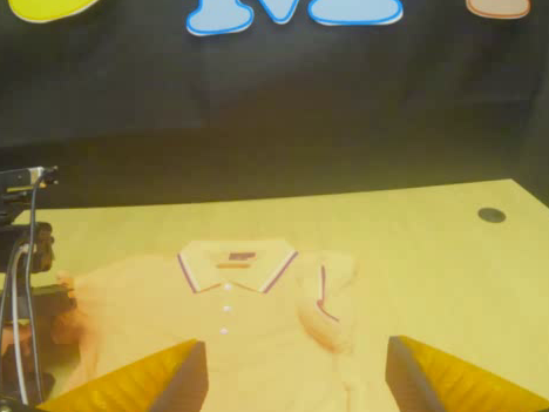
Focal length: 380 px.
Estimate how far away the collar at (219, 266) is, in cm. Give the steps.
Real size ~ 15.3 cm
Edges: (182, 267), (288, 266)
Size in pixels = sqrt((288 - 182)**2 + (267 - 266)**2) = 106 px
Depth = focal length * real size / size in pixels = 380 * 15.3 / 106 = 54.8 cm
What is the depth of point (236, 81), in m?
0.595
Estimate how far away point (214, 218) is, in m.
0.652
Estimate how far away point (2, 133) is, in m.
0.581
